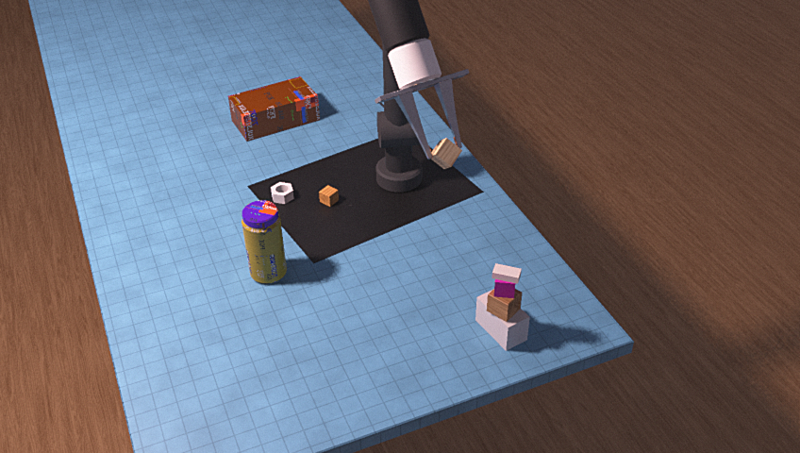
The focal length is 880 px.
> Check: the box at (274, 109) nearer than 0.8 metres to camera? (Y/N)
N
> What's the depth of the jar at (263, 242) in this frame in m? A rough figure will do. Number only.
1.4
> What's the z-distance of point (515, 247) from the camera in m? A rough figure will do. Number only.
1.6
